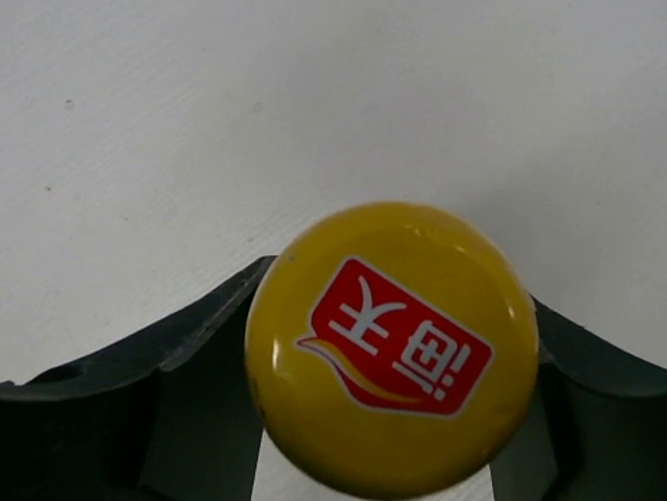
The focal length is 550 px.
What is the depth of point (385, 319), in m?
0.088
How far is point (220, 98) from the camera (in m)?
0.249
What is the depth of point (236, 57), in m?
0.252
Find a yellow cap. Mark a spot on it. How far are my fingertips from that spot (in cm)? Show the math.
Where the fingertips would meet: pixel (377, 270), depth ≈ 14.9 cm
Yellow cap: pixel (392, 333), depth ≈ 8.8 cm
Ahead = object depth − fingertip depth = 8.8 − 14.9 = -6.1 cm
Right of the fingertips ≈ 0.5 cm
Down from the fingertips ≈ 0.3 cm
Straight-line distance = √(ahead² + right² + down²) = √((-6.1)² + 0.5² + 0.3²) = 6.1 cm
